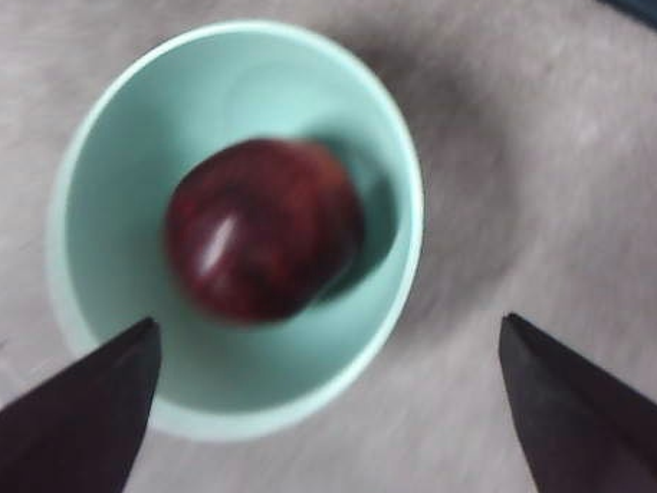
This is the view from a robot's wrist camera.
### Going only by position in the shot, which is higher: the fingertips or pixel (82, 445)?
the fingertips

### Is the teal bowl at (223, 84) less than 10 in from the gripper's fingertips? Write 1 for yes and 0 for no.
1

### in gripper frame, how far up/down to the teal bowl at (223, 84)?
1.0 in up

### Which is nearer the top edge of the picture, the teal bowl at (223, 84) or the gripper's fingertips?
the teal bowl at (223, 84)

